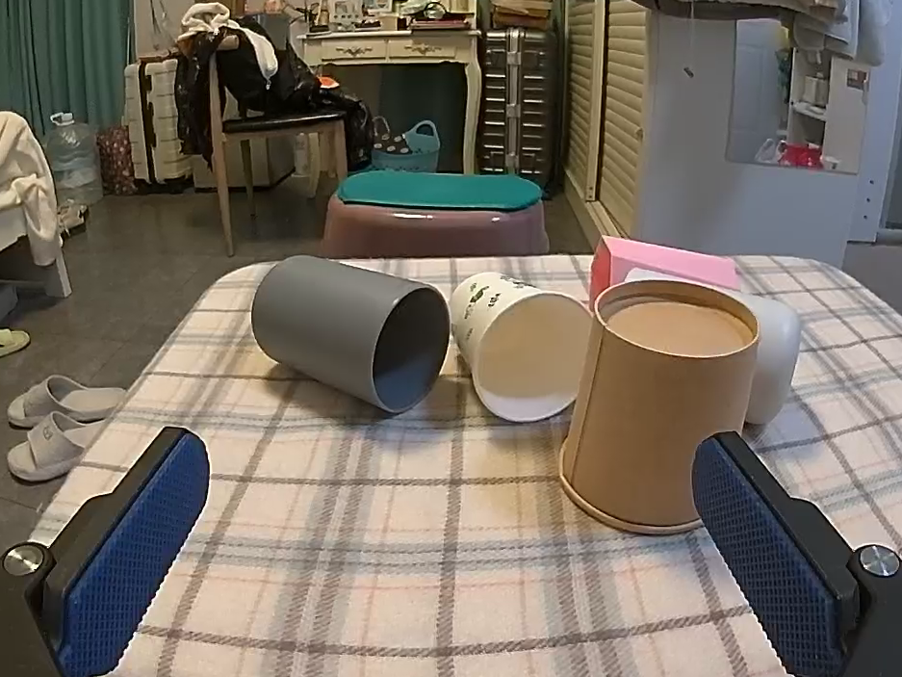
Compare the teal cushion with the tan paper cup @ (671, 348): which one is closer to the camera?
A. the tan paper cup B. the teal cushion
A
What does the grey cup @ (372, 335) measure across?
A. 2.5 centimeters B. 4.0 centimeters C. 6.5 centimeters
C
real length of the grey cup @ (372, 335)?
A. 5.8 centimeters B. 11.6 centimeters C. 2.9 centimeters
B
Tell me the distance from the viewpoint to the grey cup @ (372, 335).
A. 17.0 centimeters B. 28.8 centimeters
B
